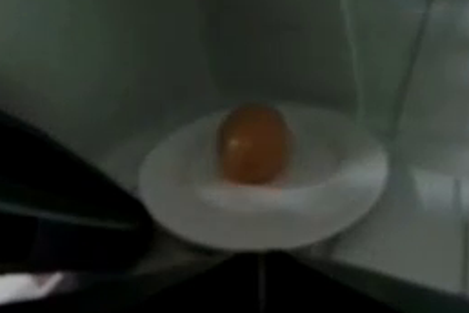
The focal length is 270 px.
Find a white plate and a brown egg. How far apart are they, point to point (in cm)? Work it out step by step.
White plate: at (351, 159), depth ≈ 15.0 cm
Brown egg: at (255, 141), depth ≈ 14.5 cm
Gap in the image plane ≈ 5.6 cm
Depth gap = 15.0 - 14.5 = 0.5 cm
Total distance = √(gap in the image plane² + depth gap²) = √(5.6² + 0.5²) = 5.6 cm
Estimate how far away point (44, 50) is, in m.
0.146
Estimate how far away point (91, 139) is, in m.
0.185
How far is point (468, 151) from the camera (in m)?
0.161
